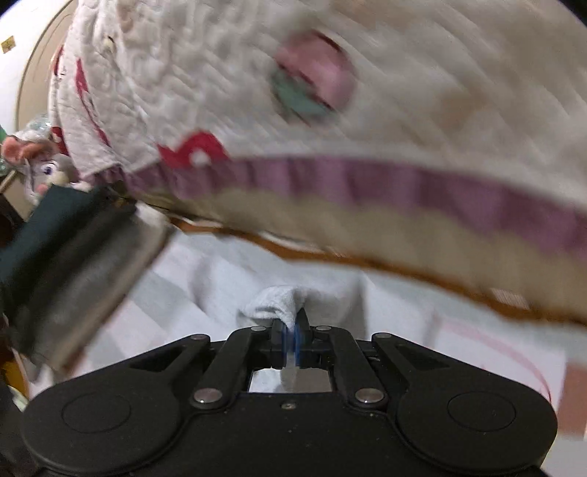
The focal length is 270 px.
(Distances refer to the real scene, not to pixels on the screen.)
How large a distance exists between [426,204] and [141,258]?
433 millimetres

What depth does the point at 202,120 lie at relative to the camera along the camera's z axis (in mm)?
253

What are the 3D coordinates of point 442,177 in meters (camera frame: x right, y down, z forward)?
(0.103, -0.050, 0.158)

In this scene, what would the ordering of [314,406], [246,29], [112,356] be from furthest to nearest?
1. [112,356]
2. [246,29]
3. [314,406]

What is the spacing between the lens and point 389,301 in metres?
0.246

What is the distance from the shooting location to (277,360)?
9.4 centimetres

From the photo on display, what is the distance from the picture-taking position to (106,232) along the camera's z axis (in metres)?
0.360

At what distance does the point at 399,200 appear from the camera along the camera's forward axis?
0.640ft

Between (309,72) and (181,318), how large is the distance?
309 mm

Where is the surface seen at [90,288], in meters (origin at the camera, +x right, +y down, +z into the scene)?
(-0.311, 0.056, 0.344)

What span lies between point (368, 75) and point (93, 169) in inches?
28.38

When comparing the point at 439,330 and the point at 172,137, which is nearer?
the point at 439,330

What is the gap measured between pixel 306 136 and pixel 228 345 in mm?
172

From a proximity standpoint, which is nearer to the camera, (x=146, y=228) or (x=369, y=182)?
(x=369, y=182)

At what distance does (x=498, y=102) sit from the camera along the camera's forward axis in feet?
0.323

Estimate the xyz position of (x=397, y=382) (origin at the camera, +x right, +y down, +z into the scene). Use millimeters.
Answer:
(29, 35, 63)

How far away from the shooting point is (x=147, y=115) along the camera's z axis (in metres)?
0.275

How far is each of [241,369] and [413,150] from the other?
16.3 centimetres

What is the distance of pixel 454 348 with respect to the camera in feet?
0.627

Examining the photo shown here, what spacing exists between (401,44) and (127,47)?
29.8 cm

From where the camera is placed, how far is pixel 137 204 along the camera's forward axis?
1.380 ft

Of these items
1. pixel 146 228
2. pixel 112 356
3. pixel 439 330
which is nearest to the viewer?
pixel 439 330

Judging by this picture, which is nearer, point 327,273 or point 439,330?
point 439,330
